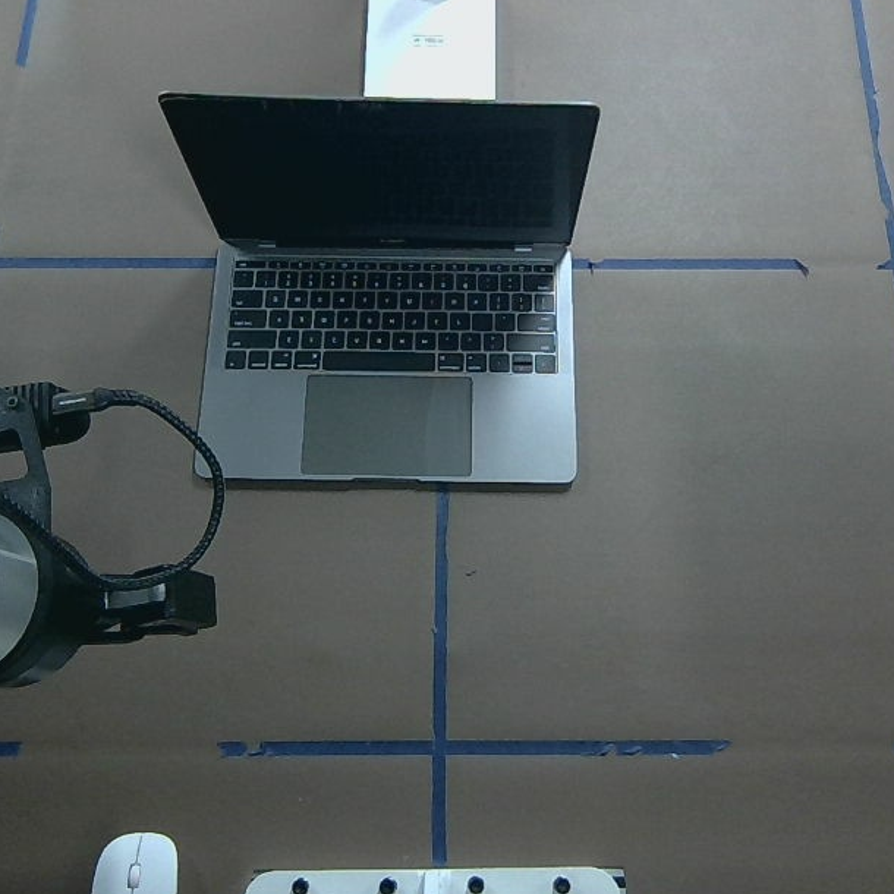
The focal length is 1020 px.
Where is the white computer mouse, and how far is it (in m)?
(135, 871), 0.705 m
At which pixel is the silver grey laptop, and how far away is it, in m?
(393, 293), 0.877 m
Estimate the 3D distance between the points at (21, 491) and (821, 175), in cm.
74.6
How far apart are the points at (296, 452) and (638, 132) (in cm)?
42.9
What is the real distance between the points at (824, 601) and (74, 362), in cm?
63.9
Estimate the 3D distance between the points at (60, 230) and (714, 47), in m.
0.63
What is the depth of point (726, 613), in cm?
79.3
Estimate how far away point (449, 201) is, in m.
0.91
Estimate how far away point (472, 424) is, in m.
0.84
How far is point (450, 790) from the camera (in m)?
0.75
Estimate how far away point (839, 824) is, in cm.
74.0
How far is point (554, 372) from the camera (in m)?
0.85
